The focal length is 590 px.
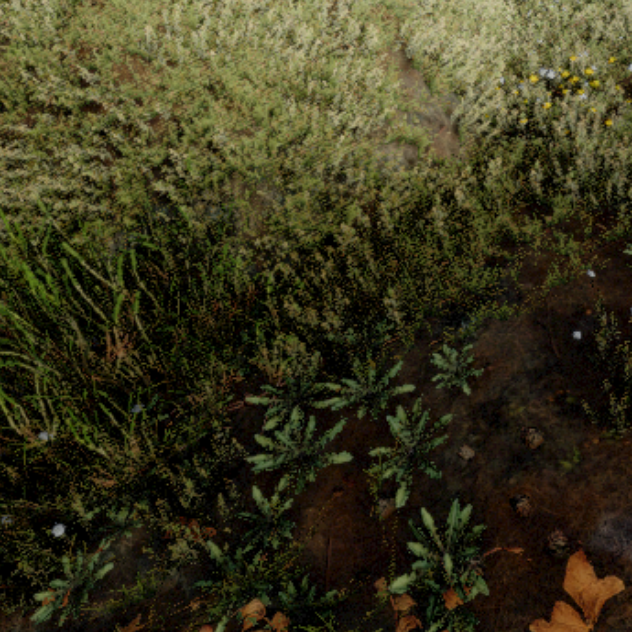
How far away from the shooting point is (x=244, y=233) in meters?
2.75

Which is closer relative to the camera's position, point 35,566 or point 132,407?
point 35,566

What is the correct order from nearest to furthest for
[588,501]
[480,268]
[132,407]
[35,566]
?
[588,501] → [35,566] → [480,268] → [132,407]

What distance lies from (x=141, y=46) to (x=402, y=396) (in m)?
2.02

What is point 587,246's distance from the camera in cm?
233

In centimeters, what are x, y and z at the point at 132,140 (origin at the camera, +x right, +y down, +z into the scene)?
(-82, -82, 284)

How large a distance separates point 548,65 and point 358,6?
4.26 feet

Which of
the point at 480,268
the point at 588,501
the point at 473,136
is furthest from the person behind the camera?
the point at 473,136

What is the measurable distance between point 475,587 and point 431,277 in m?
1.21

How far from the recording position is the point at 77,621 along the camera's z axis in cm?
195

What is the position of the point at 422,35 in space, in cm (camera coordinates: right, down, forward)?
(63, -164, 327)

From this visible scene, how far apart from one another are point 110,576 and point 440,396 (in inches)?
46.5

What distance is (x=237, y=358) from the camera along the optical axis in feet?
8.19

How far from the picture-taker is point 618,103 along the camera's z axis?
301 centimetres

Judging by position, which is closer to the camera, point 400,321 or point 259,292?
point 400,321

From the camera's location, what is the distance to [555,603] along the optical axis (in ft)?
4.68

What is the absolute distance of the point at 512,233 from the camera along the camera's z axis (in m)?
2.50

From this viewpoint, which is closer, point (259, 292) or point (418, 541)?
point (418, 541)

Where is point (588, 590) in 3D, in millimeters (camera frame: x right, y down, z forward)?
(694, 692, 1430)

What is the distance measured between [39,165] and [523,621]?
106 inches

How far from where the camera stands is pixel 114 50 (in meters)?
2.80

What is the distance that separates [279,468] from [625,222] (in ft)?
5.54

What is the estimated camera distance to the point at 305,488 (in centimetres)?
198
